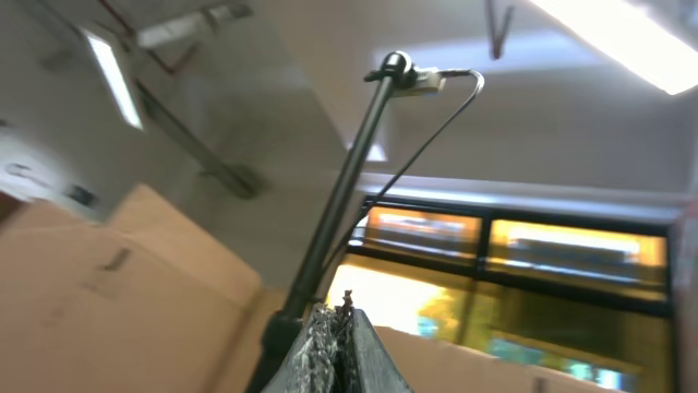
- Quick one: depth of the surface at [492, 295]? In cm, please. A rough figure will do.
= 279
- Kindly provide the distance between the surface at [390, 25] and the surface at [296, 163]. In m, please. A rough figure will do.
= 1.85
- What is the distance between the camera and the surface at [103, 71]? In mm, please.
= 2834
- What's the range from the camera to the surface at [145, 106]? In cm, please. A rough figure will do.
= 342
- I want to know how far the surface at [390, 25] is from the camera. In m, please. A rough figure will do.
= 2.32
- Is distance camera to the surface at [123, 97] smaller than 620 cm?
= yes
